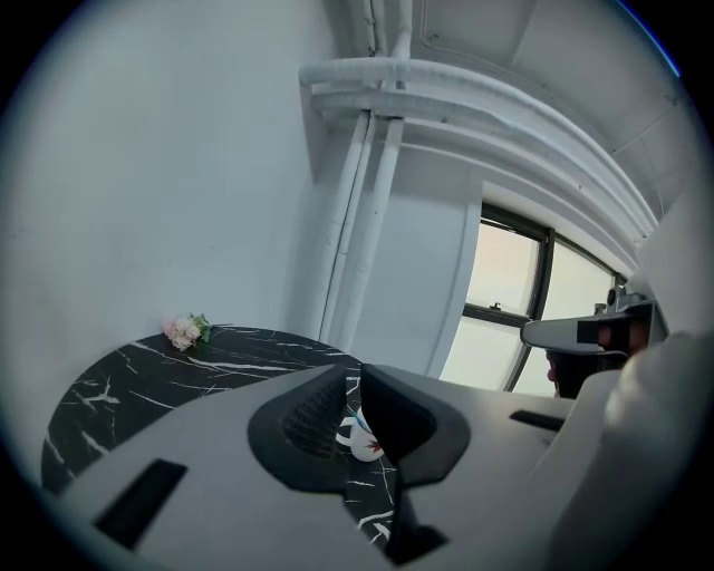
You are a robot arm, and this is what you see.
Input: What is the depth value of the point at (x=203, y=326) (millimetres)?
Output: 440 millimetres
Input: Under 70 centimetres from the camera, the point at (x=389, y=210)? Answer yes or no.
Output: No
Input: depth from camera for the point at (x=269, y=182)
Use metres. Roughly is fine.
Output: 0.71 metres
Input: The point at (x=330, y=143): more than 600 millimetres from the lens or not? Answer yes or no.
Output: Yes
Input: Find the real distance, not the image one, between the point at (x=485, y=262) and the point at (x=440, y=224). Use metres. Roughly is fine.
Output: 0.67 metres
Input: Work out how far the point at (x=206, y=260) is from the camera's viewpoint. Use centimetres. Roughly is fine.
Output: 51 centimetres
